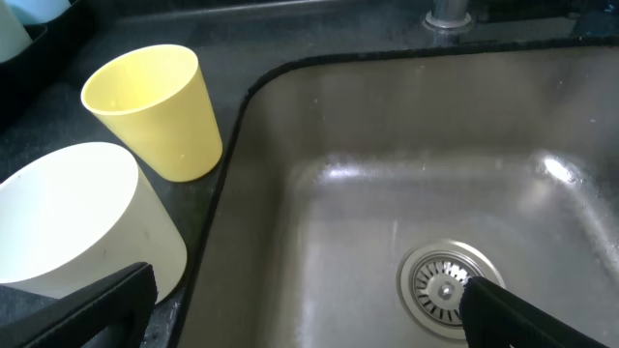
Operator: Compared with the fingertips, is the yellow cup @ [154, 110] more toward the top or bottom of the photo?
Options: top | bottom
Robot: top
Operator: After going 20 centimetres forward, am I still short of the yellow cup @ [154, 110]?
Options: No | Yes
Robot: No
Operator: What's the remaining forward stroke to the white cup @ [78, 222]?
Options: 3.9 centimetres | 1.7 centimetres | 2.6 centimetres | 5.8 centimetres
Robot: 3.9 centimetres
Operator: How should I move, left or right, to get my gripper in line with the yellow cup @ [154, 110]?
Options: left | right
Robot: left
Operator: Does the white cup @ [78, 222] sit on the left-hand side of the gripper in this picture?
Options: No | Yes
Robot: Yes
